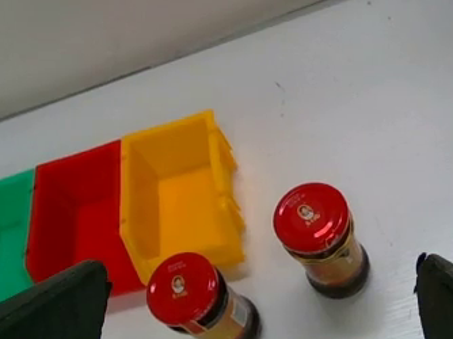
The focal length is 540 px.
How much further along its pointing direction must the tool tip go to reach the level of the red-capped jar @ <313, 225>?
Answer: Still 0.188m.
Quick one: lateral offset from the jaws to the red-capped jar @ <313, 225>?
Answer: Around 0.035m to the right.
